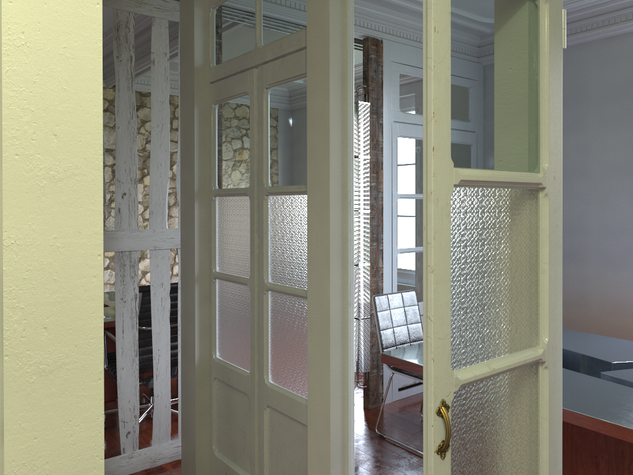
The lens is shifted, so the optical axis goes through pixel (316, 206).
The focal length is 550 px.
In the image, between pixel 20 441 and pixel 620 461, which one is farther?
pixel 620 461

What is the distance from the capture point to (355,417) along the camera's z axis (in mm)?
3936

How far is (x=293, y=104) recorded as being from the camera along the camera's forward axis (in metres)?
2.32

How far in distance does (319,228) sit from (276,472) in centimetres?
120

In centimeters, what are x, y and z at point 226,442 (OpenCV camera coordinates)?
(-46, 121, 280)

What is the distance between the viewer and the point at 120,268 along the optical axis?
3041 millimetres

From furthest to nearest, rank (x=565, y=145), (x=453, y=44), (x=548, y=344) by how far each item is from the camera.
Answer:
(x=565, y=145), (x=548, y=344), (x=453, y=44)

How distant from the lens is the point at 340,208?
6.61ft

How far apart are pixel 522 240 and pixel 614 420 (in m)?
1.38

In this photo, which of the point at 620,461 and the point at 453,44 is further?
the point at 620,461

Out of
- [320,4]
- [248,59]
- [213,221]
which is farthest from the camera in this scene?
[213,221]

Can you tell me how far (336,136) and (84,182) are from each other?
57.1 inches

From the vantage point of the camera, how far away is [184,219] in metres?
2.95

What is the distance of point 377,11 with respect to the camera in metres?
4.07

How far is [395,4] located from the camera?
155 inches

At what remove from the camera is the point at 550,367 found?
1.37m

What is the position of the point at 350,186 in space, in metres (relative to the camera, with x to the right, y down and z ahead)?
(0.13, -0.08, 2.03)

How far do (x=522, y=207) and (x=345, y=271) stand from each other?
0.84 m

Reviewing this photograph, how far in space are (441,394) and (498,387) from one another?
8.9 inches

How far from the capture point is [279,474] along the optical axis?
243cm

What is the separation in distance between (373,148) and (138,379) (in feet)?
7.39

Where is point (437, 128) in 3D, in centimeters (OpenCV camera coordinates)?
(24, -16, 110)

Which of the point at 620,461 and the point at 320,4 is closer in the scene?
the point at 320,4
